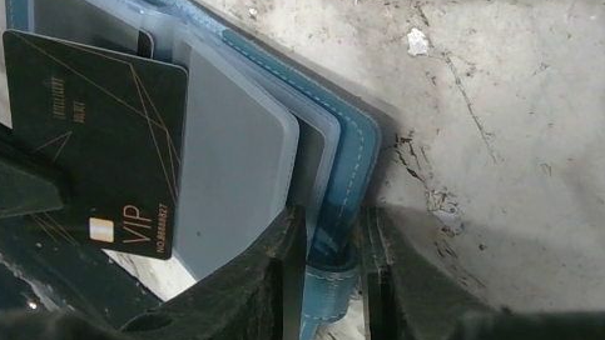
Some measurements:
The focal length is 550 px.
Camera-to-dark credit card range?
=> 171 mm.
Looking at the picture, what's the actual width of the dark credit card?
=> 55 mm.
